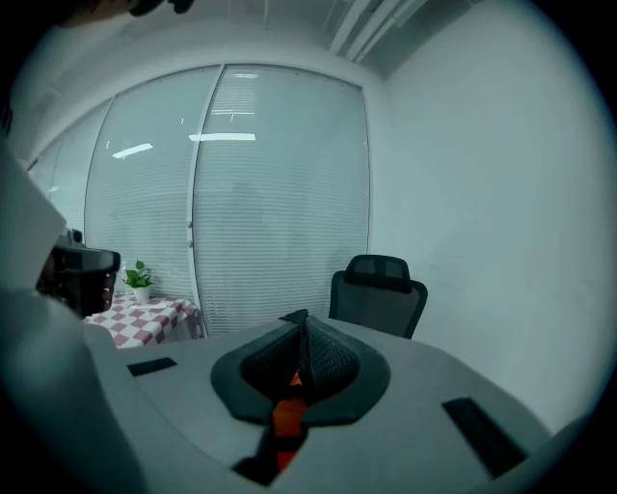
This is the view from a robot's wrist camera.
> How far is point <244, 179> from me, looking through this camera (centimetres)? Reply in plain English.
From where the picture was taken, point <244, 179> is about 73.1 centimetres away.
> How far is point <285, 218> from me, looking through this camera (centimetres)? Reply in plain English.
From where the picture was taken, point <285, 218> is about 81.0 centimetres away.
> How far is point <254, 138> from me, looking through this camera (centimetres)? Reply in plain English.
From where the picture was taken, point <254, 138> is about 71.6 centimetres away.
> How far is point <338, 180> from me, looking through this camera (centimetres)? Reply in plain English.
From where the picture was taken, point <338, 180> is about 86.8 centimetres away.
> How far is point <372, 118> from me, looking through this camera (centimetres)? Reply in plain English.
From where the picture was taken, point <372, 118> is about 86.7 centimetres away.
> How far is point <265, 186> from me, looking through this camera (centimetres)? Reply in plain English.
From where the picture was taken, point <265, 186> is about 76.5 centimetres away.
